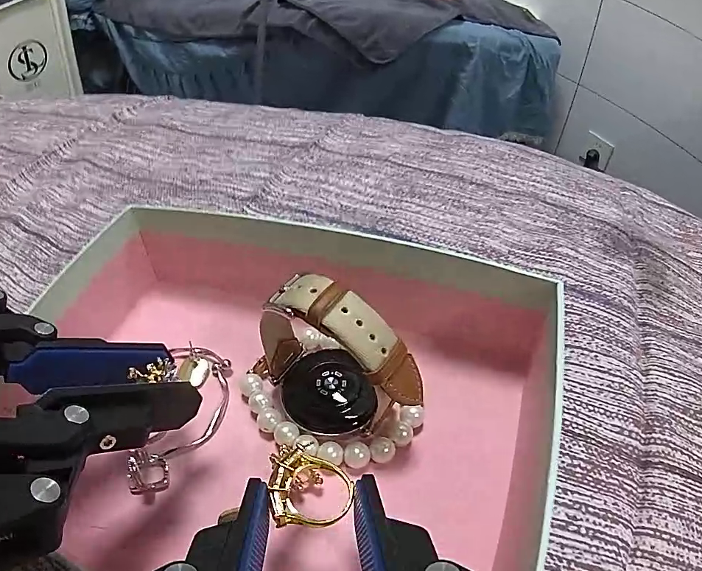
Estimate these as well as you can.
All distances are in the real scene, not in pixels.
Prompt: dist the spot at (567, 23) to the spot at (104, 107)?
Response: 1127 mm

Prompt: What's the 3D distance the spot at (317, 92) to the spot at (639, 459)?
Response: 782 mm

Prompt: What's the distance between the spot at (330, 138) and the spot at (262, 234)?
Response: 185 mm

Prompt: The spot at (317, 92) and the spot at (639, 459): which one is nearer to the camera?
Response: The spot at (639, 459)

